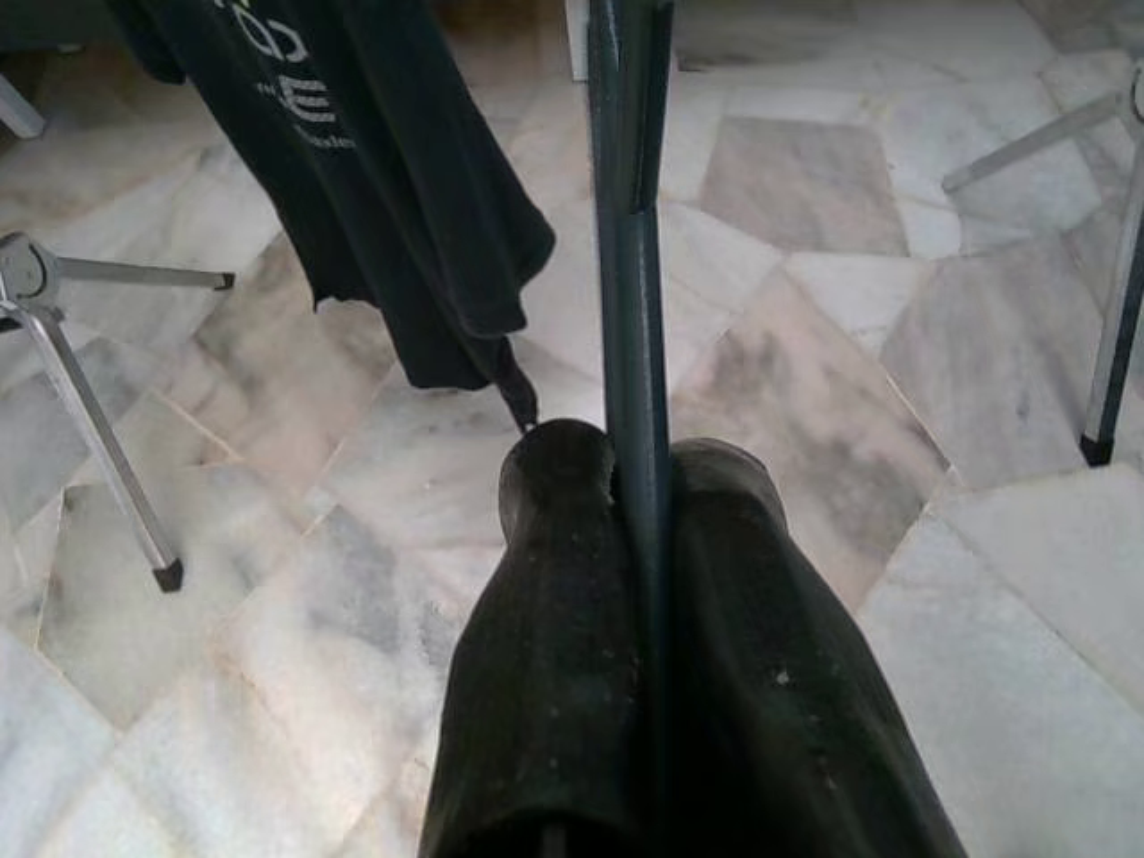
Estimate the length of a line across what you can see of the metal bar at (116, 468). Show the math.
Physical span ≈ 34.6 cm
Edge pixels: (24, 305), (180, 582)
Apparent span = √((180 - 24)² + (582 - 305)²) = 318 px
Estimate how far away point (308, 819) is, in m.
0.725
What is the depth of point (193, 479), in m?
0.922
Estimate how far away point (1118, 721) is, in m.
0.691
